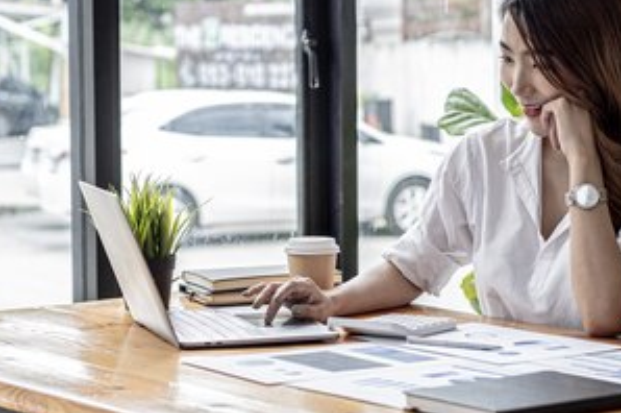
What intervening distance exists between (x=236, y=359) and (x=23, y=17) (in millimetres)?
1396

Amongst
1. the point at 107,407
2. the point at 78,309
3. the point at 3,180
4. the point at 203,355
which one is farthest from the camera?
the point at 3,180

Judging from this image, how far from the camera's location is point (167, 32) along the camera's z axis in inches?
145

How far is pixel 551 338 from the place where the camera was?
2.51m

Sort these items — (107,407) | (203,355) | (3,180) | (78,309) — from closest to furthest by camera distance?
1. (107,407)
2. (203,355)
3. (78,309)
4. (3,180)

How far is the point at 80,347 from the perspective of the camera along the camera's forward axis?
249cm

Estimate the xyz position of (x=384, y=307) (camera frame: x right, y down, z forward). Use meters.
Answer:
(0.12, 0.16, 2.87)

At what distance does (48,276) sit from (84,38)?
1.59 ft

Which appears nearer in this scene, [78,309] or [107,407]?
[107,407]

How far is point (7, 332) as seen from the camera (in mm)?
2651

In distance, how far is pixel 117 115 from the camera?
141 inches

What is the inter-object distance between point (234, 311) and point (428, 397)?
2.89 ft

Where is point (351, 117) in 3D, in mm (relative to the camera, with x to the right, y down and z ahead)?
(89, -195, 3893)

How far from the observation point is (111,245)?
8.63 feet

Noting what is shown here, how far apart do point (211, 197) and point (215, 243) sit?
0.33 ft

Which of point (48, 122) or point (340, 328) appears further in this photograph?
point (48, 122)

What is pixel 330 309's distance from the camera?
9.09ft

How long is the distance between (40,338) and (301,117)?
4.62 feet

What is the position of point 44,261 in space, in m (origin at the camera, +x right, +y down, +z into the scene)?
(-0.54, 0.11, 3.59)

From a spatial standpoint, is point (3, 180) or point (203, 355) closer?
point (203, 355)

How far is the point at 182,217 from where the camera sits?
2808mm

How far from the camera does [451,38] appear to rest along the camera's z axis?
418 cm

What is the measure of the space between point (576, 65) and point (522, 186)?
0.23m
